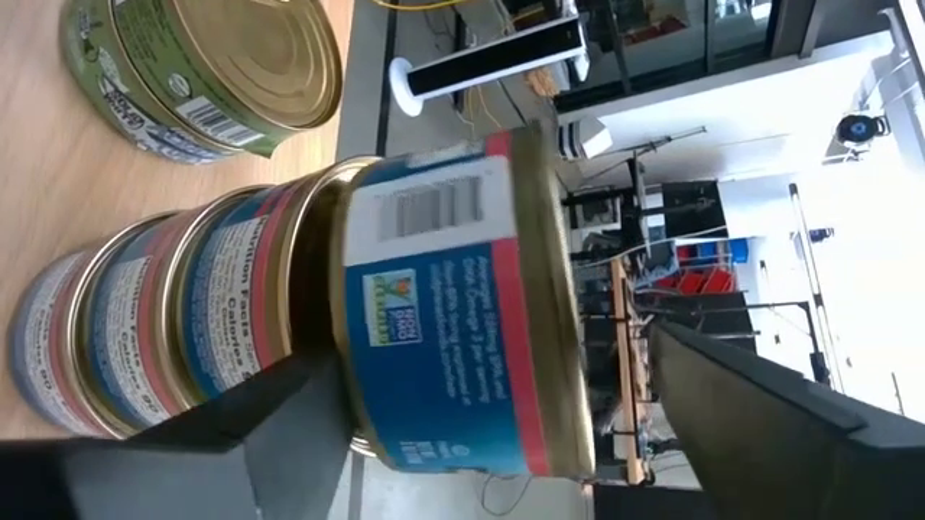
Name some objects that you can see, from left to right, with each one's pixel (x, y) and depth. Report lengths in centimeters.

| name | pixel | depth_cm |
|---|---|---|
| blue tin can | [41, 366] | 14.3 |
| wooden table | [68, 179] | 17.2 |
| green tin can | [96, 58] | 17.0 |
| blue tin can | [110, 371] | 12.9 |
| blue tin can | [122, 354] | 12.7 |
| green tin can | [252, 75] | 17.7 |
| blue tin can | [257, 278] | 10.8 |
| blue tin can | [454, 306] | 8.0 |
| wooden table | [635, 395] | 262.5 |

